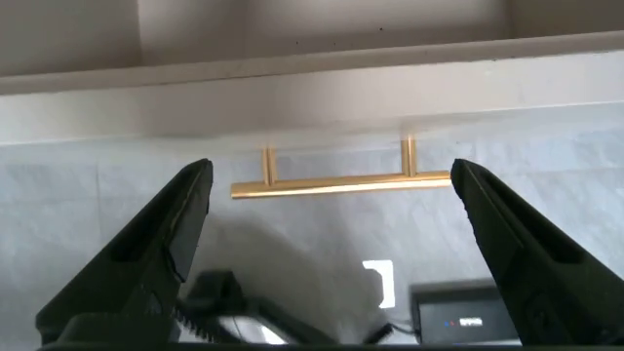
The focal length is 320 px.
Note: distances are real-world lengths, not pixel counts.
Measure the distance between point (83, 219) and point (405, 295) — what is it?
0.807m

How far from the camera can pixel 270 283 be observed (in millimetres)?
760

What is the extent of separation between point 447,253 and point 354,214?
0.781ft

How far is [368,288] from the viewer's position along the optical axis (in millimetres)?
755

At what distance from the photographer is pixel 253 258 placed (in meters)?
0.766

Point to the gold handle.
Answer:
(340, 185)

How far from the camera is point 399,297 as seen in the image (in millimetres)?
748

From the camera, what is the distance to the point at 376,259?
0.743m

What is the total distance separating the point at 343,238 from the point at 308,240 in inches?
3.24

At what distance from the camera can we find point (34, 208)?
79.4 cm

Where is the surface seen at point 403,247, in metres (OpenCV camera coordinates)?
(0.217, 0.168, 0.744)

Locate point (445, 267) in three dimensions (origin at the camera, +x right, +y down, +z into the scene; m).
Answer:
(0.314, 0.215, 0.739)

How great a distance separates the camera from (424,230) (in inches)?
29.39

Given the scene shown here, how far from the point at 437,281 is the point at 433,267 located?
0.032 m

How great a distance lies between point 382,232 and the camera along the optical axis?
0.743 m
